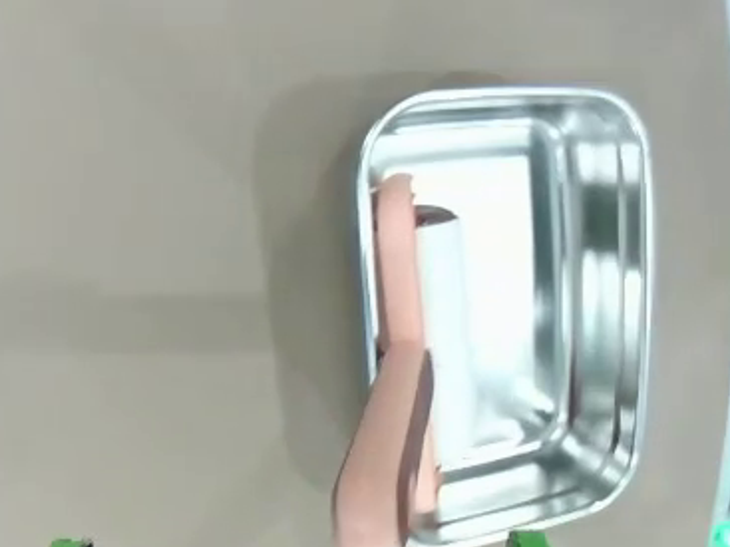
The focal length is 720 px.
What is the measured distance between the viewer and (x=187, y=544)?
1.025 ft

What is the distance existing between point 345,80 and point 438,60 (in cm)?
4.4

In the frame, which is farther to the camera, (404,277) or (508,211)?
(508,211)

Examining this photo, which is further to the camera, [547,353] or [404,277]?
[547,353]

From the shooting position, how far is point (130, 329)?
29.0 cm

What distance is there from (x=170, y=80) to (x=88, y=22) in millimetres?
42

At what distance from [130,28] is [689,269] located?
0.999 ft

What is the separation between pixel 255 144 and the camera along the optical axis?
0.29 metres

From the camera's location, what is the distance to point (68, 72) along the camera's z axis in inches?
10.48

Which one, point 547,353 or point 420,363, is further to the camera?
point 547,353

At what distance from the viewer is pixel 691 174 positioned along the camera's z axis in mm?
363

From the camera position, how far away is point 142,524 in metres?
0.30

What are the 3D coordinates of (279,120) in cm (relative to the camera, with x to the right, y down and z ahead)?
(-3.5, -6.4, 29.5)

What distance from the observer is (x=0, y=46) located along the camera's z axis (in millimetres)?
256

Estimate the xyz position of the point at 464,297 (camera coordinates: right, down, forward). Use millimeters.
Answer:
(40, 9, 287)

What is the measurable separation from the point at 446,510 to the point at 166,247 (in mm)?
169

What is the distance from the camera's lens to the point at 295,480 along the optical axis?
0.32m

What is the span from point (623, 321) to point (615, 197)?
0.05m

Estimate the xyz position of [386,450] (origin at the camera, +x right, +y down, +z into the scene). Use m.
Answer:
(0.006, 0.044, 0.178)

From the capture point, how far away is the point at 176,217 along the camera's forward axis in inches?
11.38

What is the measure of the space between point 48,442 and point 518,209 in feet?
0.78
